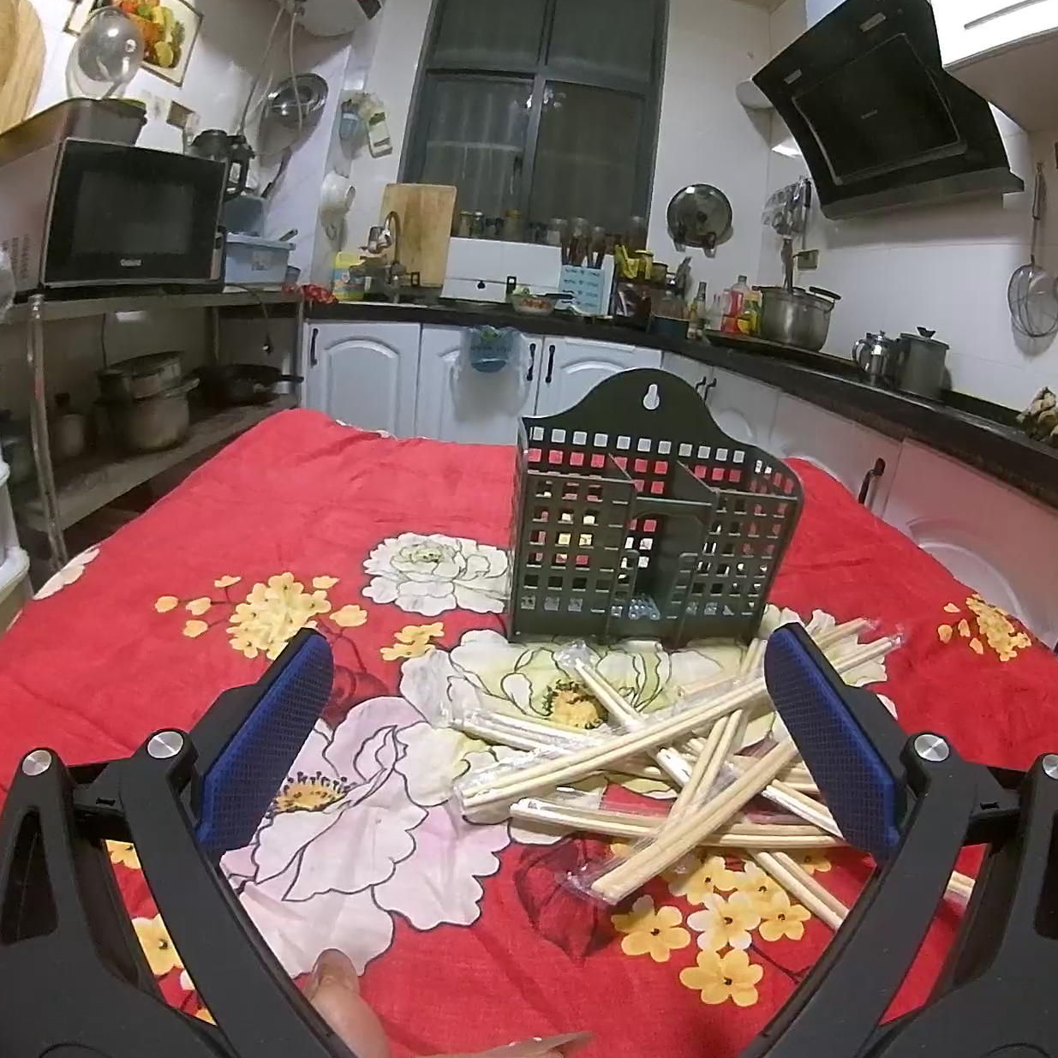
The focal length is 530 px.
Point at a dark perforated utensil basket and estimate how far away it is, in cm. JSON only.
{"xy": [667, 502], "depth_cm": 29.2}
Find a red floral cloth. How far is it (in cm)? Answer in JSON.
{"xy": [272, 537], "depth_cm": 37.9}
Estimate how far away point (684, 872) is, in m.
0.160
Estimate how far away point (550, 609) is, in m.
0.313
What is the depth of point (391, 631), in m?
0.301
